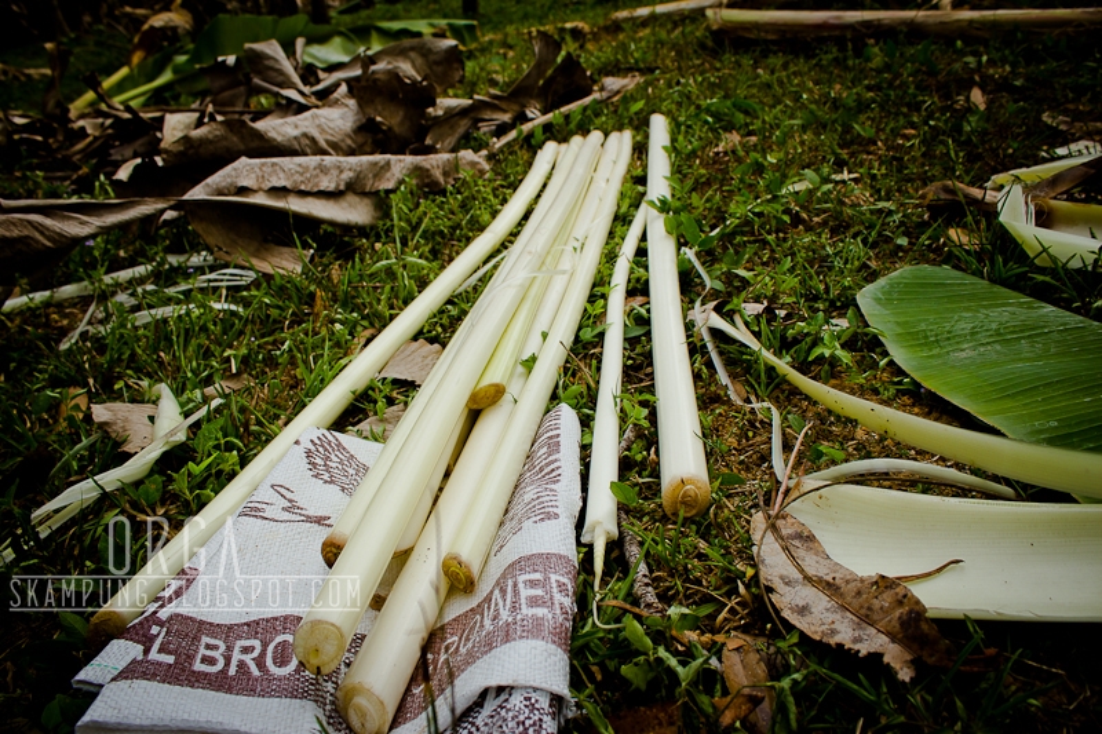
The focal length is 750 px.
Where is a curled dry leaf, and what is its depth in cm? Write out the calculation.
Pixel: (305, 194)
Edge pixels: (192, 225), (481, 159)
Size in pixels = sqrt((481 - 192)^2 + (225 - 159)^2) = 296 px
Real size ≈ 65.0 cm
Distance = focal length * real size / size in pixels = 750 * 65.0 / 296 = 164.7 cm
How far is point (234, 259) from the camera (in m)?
1.60
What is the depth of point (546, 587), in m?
0.84
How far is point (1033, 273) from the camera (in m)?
1.33
